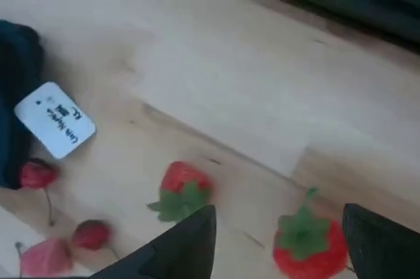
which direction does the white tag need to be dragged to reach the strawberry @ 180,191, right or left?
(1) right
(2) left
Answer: (1)
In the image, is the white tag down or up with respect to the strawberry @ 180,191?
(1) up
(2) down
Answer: (1)
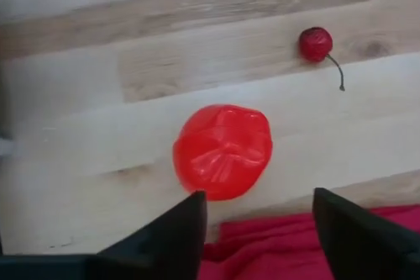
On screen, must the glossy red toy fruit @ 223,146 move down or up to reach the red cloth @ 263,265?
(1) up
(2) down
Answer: (2)
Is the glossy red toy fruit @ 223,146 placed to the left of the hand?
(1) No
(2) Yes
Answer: (2)
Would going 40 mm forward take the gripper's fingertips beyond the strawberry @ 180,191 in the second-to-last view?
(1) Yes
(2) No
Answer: (2)
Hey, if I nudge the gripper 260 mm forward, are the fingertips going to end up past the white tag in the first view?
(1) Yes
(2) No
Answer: (1)
